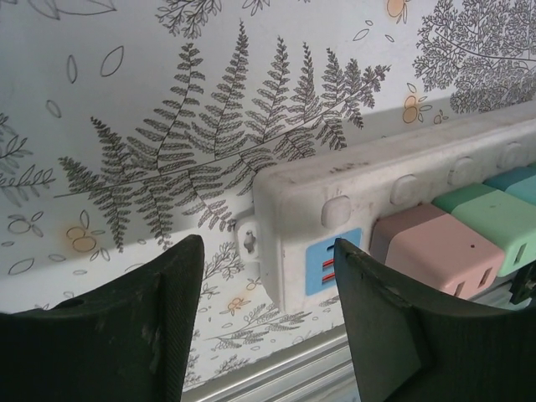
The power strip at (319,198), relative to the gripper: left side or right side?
right
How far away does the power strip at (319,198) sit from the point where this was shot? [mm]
147 millimeters
